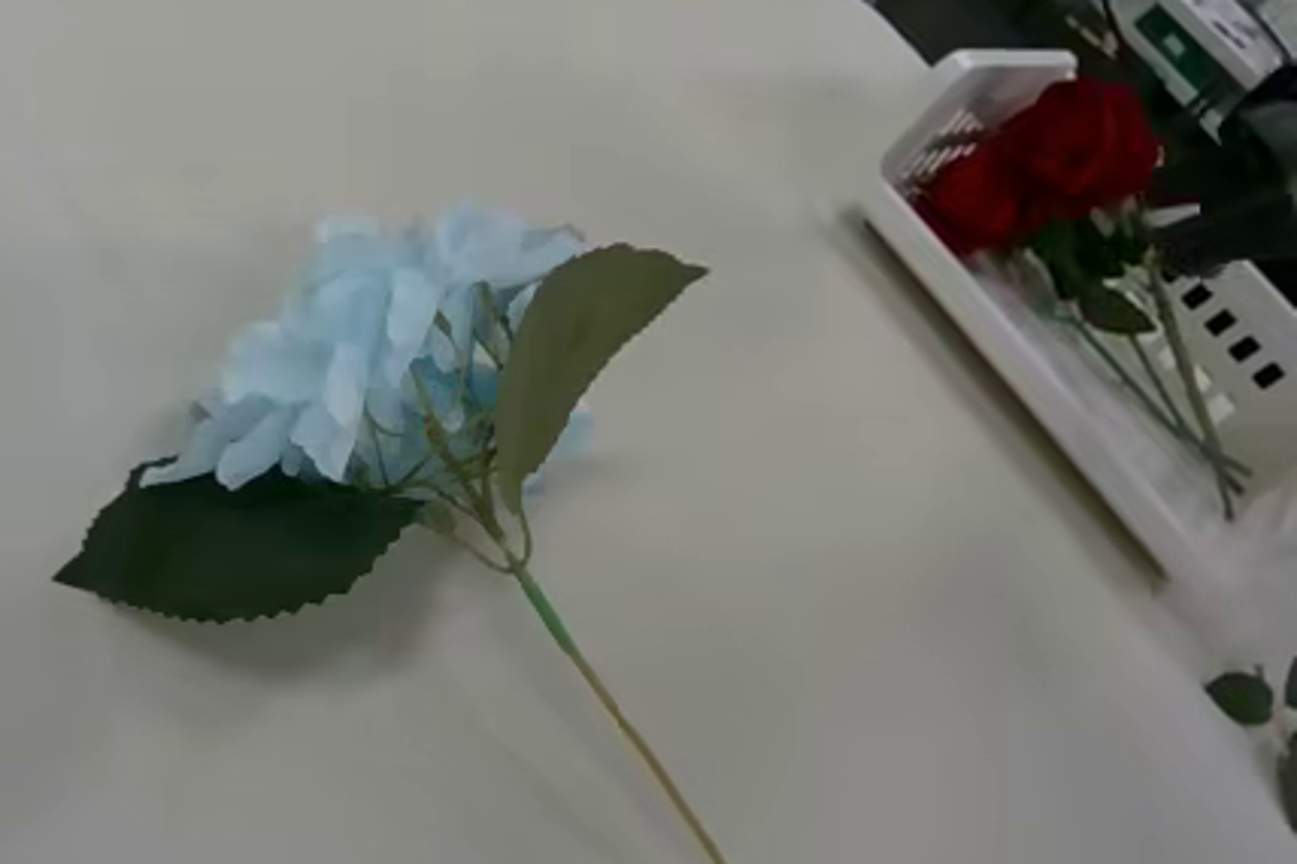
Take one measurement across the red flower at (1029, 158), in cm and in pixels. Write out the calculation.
Actual span: about 7.7 cm
Opposite edges: (1010, 119), (1060, 220)
Span in pixels = sqrt((1060 - 1010)^2 + (220 - 119)^2) = 113 px
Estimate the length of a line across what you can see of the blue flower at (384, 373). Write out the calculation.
Actual span: about 7.4 cm
Opposite edges: (283, 306), (482, 439)
Span in pixels = sqrt((482 - 283)^2 + (439 - 306)^2) = 239 px
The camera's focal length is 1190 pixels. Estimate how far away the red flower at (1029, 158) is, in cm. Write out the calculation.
Depth = focal length * actual span / span in pixels = 1190 * 7.7 / 113 = 81.1 cm
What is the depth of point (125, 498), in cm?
35.1
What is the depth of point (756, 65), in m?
0.87
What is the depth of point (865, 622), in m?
0.53
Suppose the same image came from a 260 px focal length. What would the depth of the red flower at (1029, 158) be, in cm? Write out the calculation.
Depth = focal length * actual span / span in pixels = 260 * 7.7 / 113 = 17.7 cm
